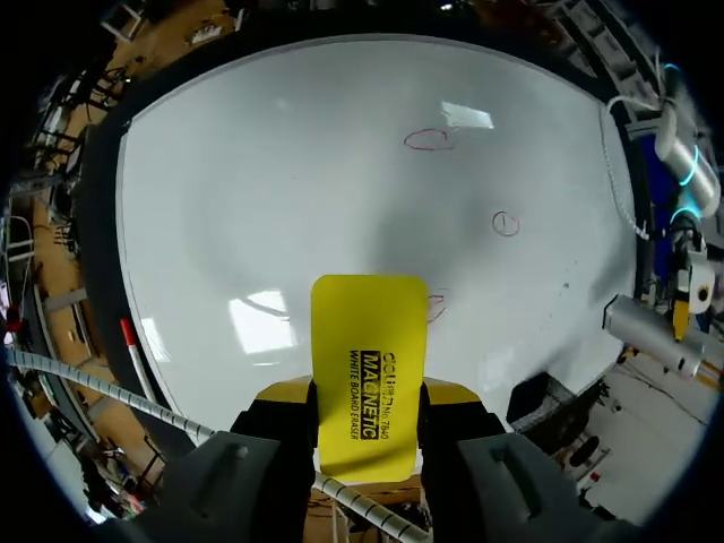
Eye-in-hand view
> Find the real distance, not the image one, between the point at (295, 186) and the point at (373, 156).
Somewhere around 74 mm.
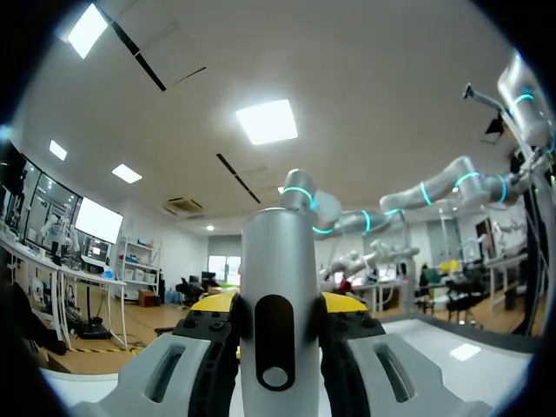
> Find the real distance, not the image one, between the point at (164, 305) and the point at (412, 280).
Somewhere around 5225 mm.
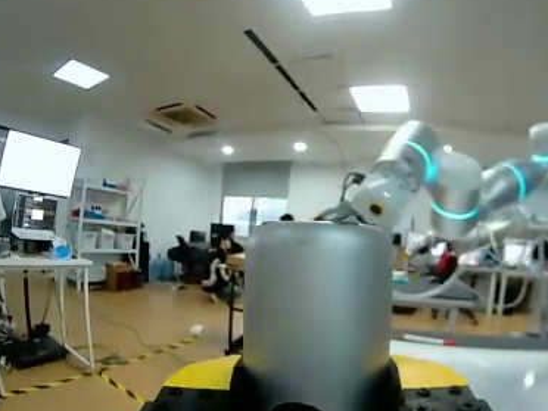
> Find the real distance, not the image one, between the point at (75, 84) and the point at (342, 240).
Somewhere around 4355 mm.
